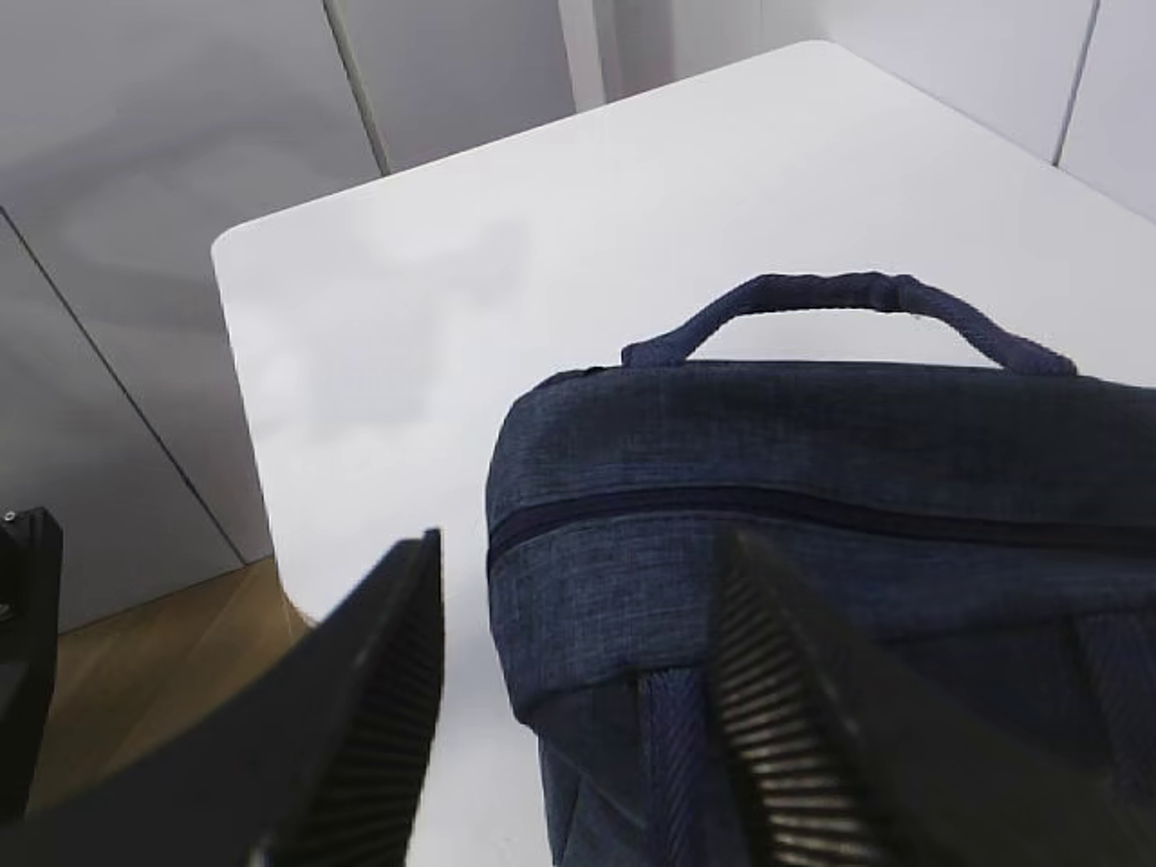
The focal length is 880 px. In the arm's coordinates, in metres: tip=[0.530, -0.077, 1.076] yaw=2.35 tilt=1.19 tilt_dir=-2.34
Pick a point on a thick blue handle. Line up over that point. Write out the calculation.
Thick blue handle: pixel (772, 293)
Where the gripper would land: below the picture
Offset right in the picture ≈ 0.076 m
Offset up in the picture ≈ 0.211 m
Picture right, in the arm's axes = (cos(yaw), sin(yaw)) = (cos(2.35), sin(2.35)) = (-0.703, 0.711)
Picture up, in the arm's axes = (-sin(yaw), cos(yaw)) = (-0.711, -0.703)
Move = offset right · picture right + offset up · picture up = 0.076 · (-0.703, 0.711) + 0.211 · (-0.711, -0.703) = (-0.203, -0.094) m
Target = tip + move = (0.530, -0.077) + (-0.203, -0.094) = (0.327, -0.171) m
Length of the move = √((-0.203)² + (-0.094)²) = 0.224 m
Lined up to begin with (within 0.02 m)? 0.224 ≥ 0.02, so no
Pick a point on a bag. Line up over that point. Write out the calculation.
Bag: pixel (969, 510)
Where the gripper would land: below the picture
Offset right in the picture ≈ 0.108 m
Offset up in the picture ≈ 0.086 m
Picture right, in the arm's axes = (cos(yaw), sin(yaw)) = (cos(2.35), sin(2.35)) = (-0.703, 0.711)
Picture up, in the arm's axes = (-sin(yaw), cos(yaw)) = (-0.711, -0.703)
Move = offset right · picture right + offset up · picture up = 0.108 · (-0.703, 0.711) + 0.086 · (-0.711, -0.703) = (-0.137, 0.016) m
Target = tip + move = (0.530, -0.077) + (-0.137, 0.016) = (0.393, -0.061) m
Length of the move = √((-0.137)² + 0.016²) = 0.138 m
Lined up to begin with (within 0.02 m)? 0.138 ≥ 0.02, so no
